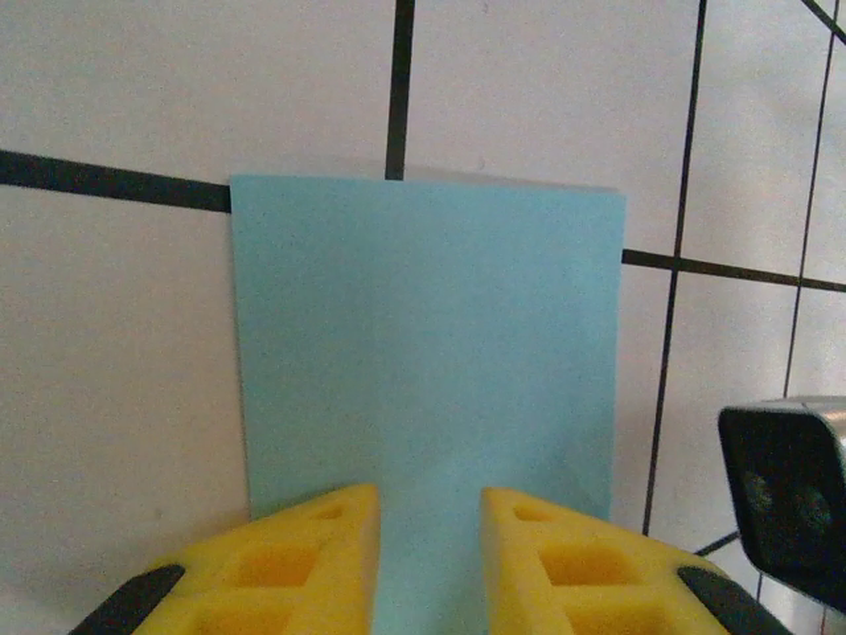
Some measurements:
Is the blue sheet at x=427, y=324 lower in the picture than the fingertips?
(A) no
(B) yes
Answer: A
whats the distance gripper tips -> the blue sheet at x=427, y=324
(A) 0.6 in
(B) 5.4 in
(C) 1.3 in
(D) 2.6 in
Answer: C
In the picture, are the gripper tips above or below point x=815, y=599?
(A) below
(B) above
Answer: B
